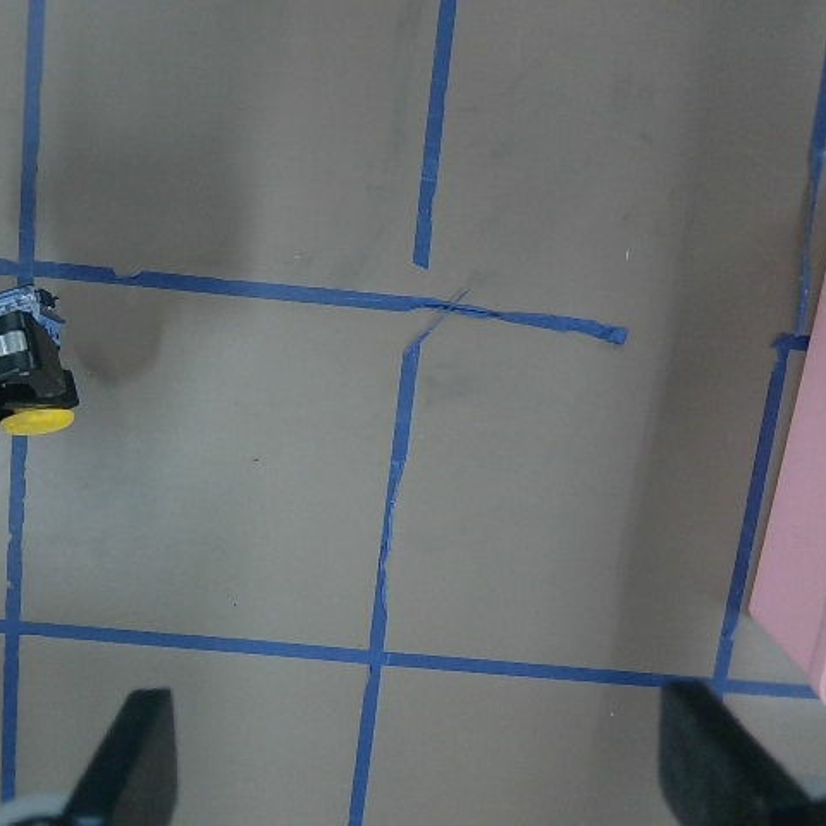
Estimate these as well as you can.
[request] How far does the button at <38, 420> sit to either side of the jaws?
1) right 179 mm
2) left 179 mm
[reply] 2
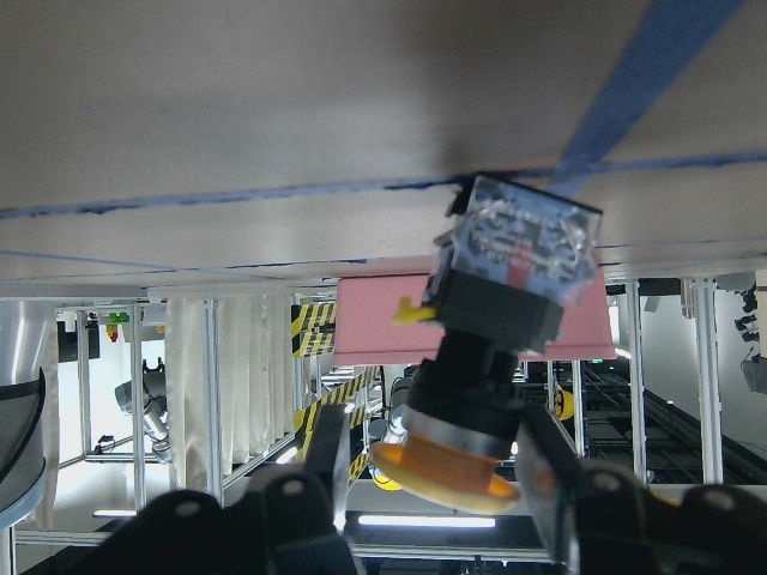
[request] How far does the button at <453, 472> sit to either side of the jaws (mm)?
[reply] right 4 mm
